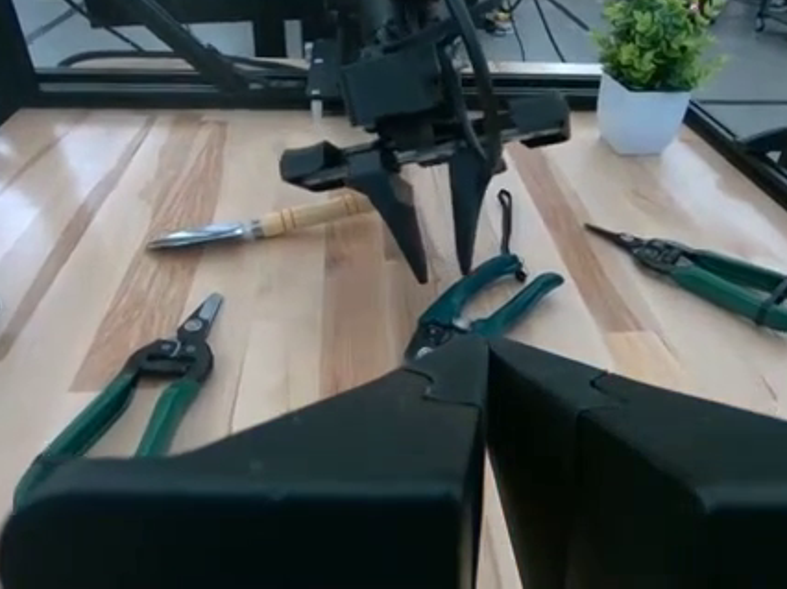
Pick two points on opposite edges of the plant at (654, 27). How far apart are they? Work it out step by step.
Physical span ≈ 9.8 cm
Edge pixels: (605, 8), (707, 48)
Span in pixels = √((707 - 605)² + (48 - 8)²) = 110 px
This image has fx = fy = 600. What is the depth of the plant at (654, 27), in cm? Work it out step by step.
Depth = focal length × physical span / span in pixels = 600 × 9.8 / 110 = 53.5 cm
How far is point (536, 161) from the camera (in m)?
0.583
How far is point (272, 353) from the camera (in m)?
0.352
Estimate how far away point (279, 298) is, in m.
0.394
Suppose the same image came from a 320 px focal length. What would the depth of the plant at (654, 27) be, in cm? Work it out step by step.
Depth = focal length × physical span / span in pixels = 320 × 9.8 / 110 = 28.5 cm
